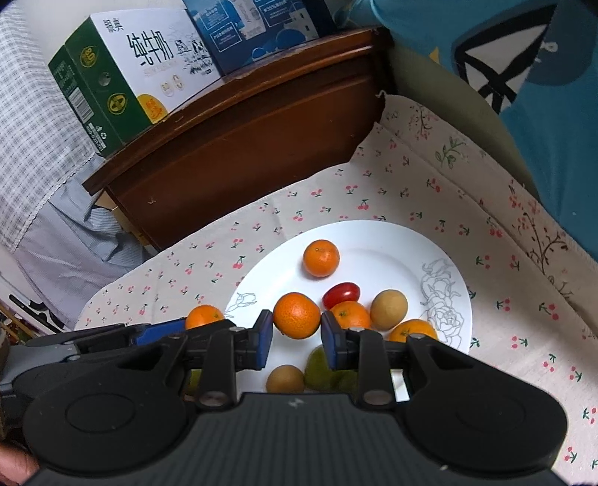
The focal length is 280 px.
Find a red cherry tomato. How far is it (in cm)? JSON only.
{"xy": [342, 294], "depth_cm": 20.7}
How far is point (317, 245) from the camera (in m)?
0.24
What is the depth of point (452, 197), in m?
0.22
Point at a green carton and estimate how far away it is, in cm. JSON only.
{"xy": [123, 78], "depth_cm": 25.1}
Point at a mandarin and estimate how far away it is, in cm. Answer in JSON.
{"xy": [321, 257], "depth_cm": 23.4}
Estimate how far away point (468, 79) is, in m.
0.14
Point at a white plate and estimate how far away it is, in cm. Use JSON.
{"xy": [392, 246], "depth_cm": 23.3}
